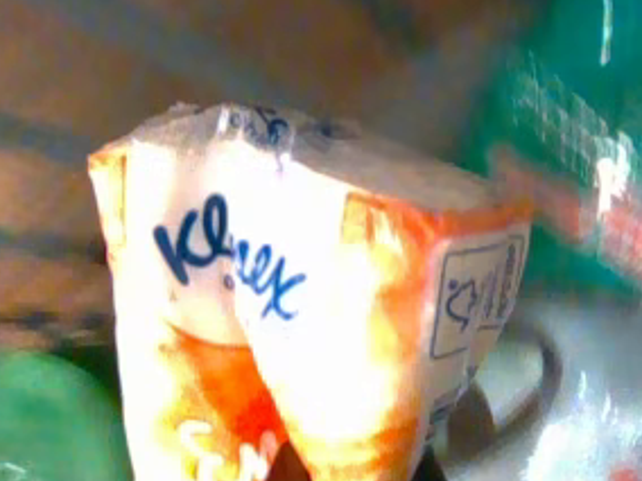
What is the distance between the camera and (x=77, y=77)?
0.502 feet

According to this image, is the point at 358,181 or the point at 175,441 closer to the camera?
the point at 358,181

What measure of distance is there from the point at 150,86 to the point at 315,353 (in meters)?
0.109

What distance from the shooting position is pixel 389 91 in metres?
0.214

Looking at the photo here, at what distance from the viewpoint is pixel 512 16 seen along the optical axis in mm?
195

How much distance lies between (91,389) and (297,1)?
101 mm

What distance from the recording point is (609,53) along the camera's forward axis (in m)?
0.184

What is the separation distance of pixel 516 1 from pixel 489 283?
0.460ft

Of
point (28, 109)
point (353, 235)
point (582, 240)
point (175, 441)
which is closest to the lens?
point (353, 235)

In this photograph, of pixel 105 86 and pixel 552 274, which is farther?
pixel 552 274

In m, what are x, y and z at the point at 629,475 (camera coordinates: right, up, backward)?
(0.079, -0.060, -0.185)

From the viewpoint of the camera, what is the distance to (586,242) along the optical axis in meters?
0.188

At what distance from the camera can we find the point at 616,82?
18.3 centimetres

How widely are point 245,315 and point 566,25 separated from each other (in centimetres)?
14.4

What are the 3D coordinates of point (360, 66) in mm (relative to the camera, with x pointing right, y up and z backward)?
(11, 49, -204)

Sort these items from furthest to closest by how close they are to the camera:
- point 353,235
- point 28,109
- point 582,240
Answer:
1. point 582,240
2. point 28,109
3. point 353,235

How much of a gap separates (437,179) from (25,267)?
0.154 meters

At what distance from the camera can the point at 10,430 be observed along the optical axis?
0.175m

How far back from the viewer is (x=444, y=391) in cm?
7.8

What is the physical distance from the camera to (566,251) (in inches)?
7.49

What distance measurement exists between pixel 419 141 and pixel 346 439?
0.146 metres

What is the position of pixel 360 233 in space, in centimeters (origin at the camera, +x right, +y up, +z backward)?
(0.4, 0.1, -7.2)

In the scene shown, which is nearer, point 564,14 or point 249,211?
point 249,211
